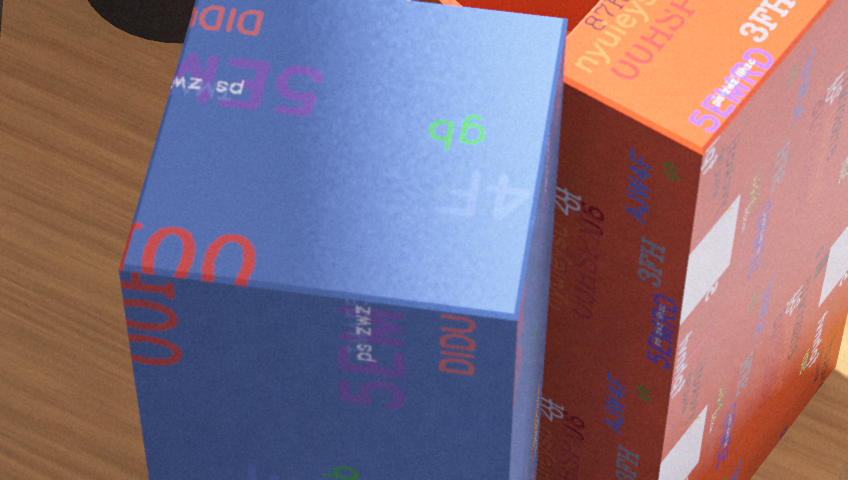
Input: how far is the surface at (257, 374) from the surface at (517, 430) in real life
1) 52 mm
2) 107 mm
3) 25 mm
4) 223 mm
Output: 1
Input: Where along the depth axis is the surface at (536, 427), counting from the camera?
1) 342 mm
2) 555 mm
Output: 2
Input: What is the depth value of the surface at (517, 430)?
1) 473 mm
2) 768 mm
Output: 1
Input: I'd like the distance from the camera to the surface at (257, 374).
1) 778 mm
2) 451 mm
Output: 2
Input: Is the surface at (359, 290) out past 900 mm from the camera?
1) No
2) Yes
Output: 1
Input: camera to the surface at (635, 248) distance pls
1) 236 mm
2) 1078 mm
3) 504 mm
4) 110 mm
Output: 3
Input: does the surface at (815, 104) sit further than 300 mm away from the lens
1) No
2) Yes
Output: 2
